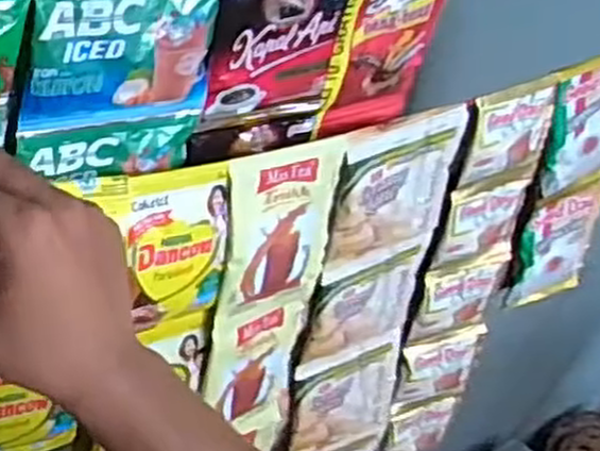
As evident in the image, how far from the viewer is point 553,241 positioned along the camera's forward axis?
789 mm

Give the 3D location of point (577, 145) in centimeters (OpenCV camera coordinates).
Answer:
(20.5, -6.5, 72.6)

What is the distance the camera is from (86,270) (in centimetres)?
36.1

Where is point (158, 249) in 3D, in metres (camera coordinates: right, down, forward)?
(-0.086, 0.015, 0.495)

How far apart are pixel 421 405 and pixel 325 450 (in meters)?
0.108

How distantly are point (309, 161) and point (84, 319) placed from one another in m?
0.232

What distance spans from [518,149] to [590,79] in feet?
0.245

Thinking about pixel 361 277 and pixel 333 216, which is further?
pixel 361 277

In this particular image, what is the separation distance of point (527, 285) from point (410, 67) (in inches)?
12.16

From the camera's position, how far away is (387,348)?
75.7cm

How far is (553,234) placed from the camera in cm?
78.7

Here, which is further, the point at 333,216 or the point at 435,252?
the point at 435,252

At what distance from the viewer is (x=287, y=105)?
20.65 inches

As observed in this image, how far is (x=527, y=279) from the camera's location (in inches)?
31.68

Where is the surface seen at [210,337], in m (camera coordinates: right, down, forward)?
(-0.063, 0.077, 0.572)

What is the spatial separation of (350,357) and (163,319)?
0.240 m

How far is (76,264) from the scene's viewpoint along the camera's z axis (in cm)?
35.5

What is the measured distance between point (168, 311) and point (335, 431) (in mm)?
289

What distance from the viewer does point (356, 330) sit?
2.316 feet

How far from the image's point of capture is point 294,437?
737mm
